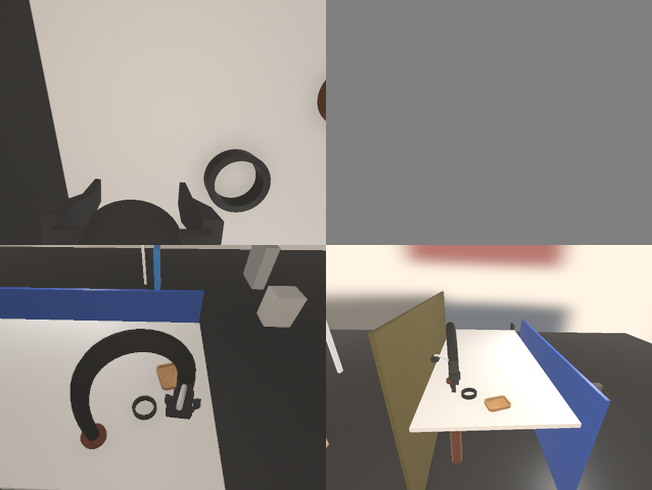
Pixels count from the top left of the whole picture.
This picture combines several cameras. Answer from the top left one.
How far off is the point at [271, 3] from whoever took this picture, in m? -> Roughly 0.270 m
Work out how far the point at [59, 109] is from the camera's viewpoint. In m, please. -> Roughly 0.286 m
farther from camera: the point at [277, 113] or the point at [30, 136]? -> The point at [30, 136]
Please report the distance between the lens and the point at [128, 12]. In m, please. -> Roughly 0.265 m
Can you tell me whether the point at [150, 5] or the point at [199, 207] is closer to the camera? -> The point at [199, 207]
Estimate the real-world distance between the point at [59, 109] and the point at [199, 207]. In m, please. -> Roughly 0.252 m
